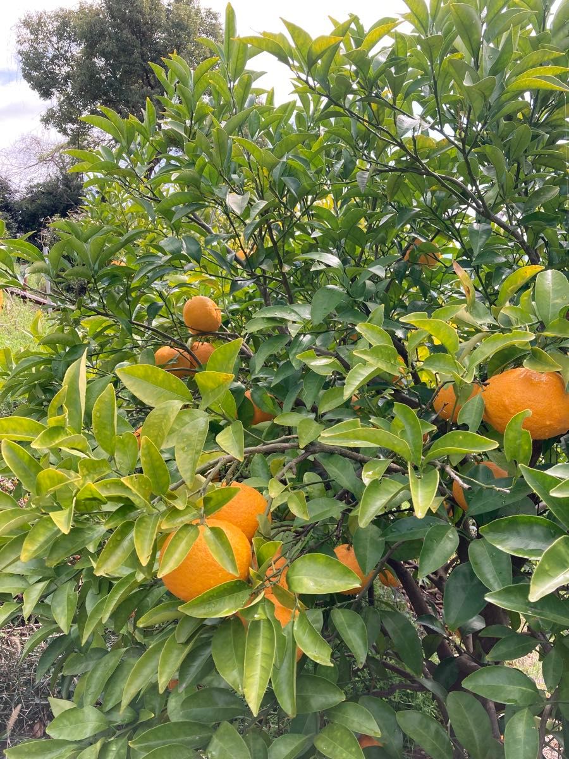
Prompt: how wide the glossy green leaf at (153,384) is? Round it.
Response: 4 cm.

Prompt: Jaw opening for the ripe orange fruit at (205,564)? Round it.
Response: 8 cm.

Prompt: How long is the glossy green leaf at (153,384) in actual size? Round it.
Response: 7 cm.

